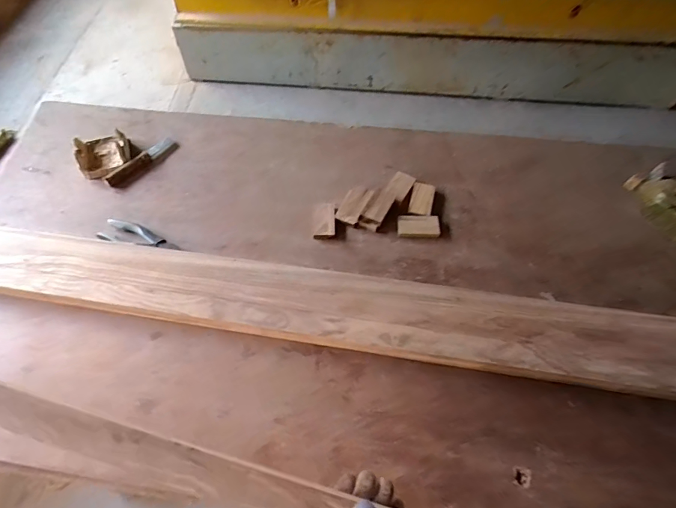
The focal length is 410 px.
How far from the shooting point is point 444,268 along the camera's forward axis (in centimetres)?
81.2

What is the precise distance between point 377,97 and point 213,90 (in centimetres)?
87.0

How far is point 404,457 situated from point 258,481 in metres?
0.263

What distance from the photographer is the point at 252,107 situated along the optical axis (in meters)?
2.128

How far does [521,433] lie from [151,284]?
0.671 metres

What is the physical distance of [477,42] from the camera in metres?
1.914

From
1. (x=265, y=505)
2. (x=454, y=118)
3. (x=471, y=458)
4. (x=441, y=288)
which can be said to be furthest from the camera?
(x=454, y=118)

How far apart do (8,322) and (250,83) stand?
1756mm

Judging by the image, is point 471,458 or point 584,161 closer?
point 471,458

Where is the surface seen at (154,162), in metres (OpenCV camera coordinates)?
(-0.432, -0.214, 0.921)

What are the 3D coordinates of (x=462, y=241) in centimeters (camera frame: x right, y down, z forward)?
(24.9, -2.5, 85.5)

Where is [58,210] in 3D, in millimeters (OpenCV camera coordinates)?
(-610, -95, 839)

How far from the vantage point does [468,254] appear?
833 millimetres

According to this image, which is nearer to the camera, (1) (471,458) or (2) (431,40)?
(1) (471,458)

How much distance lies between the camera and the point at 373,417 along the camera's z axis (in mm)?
665

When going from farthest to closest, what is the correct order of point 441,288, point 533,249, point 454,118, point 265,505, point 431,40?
point 454,118, point 431,40, point 533,249, point 441,288, point 265,505

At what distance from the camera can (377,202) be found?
0.865 meters

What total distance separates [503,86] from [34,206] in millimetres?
1989

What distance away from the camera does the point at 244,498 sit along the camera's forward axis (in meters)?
0.450

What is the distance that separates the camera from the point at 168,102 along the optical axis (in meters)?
2.057

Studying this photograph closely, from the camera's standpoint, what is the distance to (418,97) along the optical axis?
221.4 centimetres

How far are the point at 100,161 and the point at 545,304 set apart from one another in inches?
38.40

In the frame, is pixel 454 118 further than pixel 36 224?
Yes
